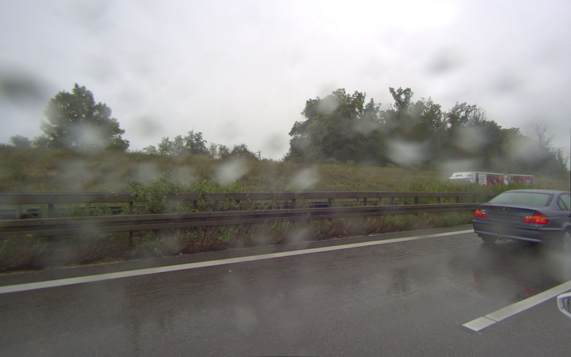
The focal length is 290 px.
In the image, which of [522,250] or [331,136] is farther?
[331,136]

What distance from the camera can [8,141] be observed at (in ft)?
96.7

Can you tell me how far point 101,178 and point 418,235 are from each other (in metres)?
28.7

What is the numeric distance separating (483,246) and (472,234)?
432 millimetres

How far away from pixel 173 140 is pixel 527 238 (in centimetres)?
3841

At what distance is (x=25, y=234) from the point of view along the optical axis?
495 cm

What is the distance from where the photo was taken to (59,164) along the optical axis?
28062mm

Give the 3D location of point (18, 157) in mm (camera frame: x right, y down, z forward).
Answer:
(-25395, -2094, 27649)

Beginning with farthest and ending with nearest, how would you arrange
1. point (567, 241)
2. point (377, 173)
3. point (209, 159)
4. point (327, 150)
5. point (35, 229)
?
point (327, 150) > point (377, 173) > point (209, 159) > point (567, 241) > point (35, 229)

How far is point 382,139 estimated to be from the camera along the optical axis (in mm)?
73864

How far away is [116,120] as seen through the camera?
170 ft

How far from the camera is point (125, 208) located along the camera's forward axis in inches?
272

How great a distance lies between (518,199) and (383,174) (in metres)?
44.9

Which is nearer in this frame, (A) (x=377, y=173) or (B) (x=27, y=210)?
(B) (x=27, y=210)

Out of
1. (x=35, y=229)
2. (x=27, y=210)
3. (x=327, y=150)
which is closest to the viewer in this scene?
(x=35, y=229)

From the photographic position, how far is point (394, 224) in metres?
9.39

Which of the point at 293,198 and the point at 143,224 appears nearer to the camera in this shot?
the point at 143,224

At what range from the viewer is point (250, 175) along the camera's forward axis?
36.5 metres

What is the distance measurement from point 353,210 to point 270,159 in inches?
1400

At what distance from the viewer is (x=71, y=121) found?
45.0 m

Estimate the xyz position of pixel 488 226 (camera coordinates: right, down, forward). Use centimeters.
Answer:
(472, 104, 687)

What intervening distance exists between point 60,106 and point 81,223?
152ft

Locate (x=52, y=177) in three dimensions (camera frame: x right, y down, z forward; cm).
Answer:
(-2051, -30, 2553)
